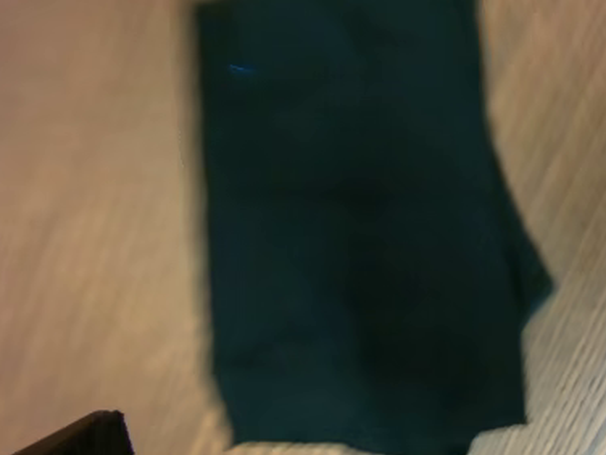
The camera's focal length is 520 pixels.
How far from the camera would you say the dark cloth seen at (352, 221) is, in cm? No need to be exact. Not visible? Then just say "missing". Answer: 24 cm
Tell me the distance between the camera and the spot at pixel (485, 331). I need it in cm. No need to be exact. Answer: 22 cm
